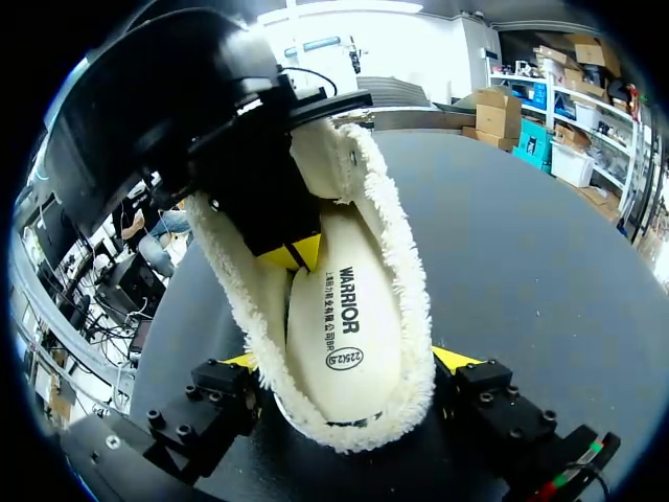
distance from the pale printed insole at <340, 315> to pixel <305, 373> is roughly 3 centimetres
The estimated depth of pixel <367, 401> from the camera is 7 centimetres.
Between pixel <344, 343> and pixel <225, 322>, the greater distance from the camera belongs to pixel <225, 322>.
From the camera's viewpoint, the farther of pixel <490, 169> and pixel <199, 194> is pixel <490, 169>.
The depth at pixel <305, 373> is 9 centimetres.
